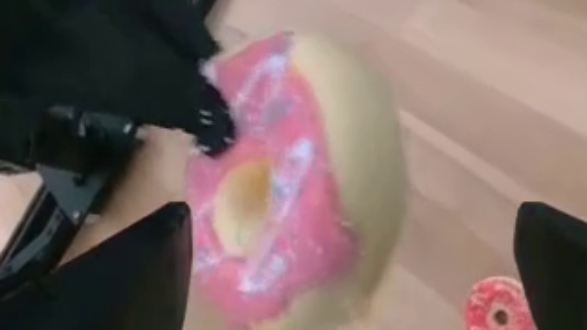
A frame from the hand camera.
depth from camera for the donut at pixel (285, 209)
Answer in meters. about 0.133 m
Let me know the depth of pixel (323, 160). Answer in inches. about 5.1 in
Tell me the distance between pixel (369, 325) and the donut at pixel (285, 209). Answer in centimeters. about 32.6 cm
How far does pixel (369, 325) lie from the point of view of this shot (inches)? about 17.2 in
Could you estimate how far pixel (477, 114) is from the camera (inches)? about 16.6 in
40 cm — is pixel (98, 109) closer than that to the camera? yes
